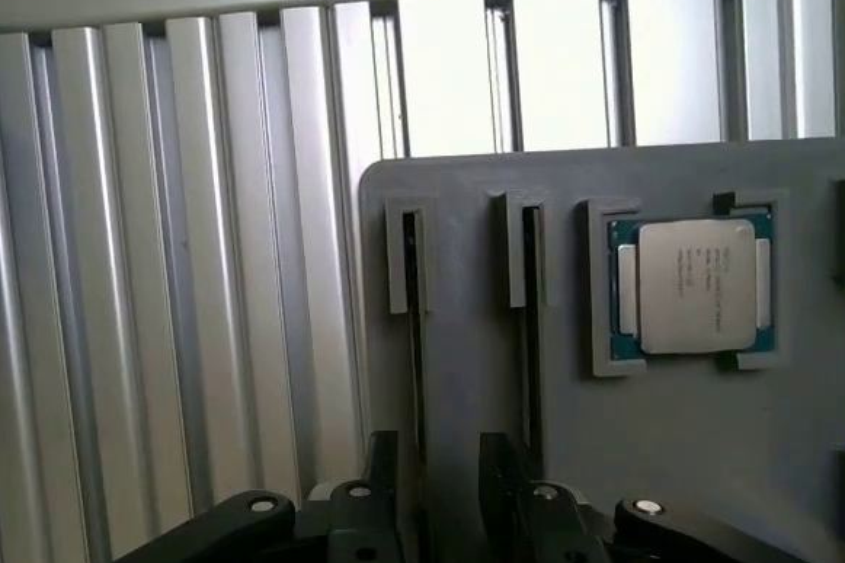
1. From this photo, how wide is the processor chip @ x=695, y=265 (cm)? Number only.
4
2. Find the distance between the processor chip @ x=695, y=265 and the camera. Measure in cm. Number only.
18
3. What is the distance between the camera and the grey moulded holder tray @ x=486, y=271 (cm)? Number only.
20
